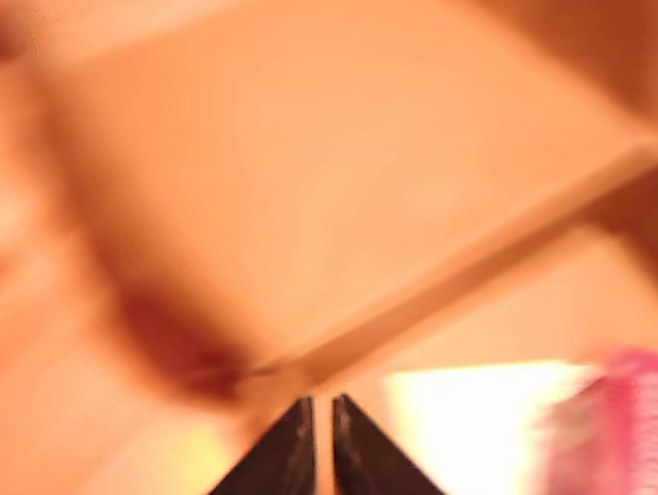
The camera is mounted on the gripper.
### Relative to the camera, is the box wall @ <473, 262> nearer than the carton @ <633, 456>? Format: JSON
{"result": false}

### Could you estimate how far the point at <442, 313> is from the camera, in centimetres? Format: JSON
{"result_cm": 34.3}

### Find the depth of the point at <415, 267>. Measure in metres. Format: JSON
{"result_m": 0.320}

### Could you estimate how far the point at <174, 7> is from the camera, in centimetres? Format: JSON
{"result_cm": 39.8}

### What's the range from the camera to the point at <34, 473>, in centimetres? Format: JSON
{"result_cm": 30.1}

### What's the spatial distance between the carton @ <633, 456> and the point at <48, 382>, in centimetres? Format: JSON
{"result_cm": 23.0}

